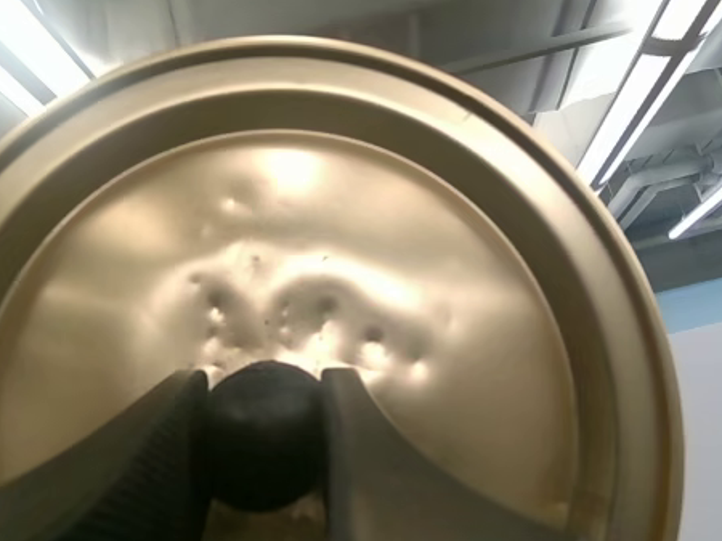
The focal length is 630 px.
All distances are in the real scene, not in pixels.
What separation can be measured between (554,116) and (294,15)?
139.0cm

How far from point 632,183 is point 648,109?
1.714m

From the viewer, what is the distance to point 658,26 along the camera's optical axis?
1900 mm

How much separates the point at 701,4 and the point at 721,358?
1.682 meters

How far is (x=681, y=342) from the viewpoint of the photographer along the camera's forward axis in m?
0.463

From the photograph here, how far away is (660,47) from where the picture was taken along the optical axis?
2016 millimetres

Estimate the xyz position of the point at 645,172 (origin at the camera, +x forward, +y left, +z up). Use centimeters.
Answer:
(395.3, -179.0, 61.8)

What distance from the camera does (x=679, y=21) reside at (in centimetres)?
186.1

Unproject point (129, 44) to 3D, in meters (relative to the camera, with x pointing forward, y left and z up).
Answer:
(2.019, 0.770, 0.752)

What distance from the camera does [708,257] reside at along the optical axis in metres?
4.561

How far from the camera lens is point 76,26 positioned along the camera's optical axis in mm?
1931

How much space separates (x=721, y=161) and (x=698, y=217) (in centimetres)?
43.3

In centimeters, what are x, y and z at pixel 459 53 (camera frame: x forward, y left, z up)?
(214.4, -34.0, 74.9)

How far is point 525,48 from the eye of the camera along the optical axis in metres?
2.170

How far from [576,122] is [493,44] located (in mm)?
929

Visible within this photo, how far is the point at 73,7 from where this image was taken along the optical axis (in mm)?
1924

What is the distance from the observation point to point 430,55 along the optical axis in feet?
6.990

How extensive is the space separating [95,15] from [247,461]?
87.99 inches
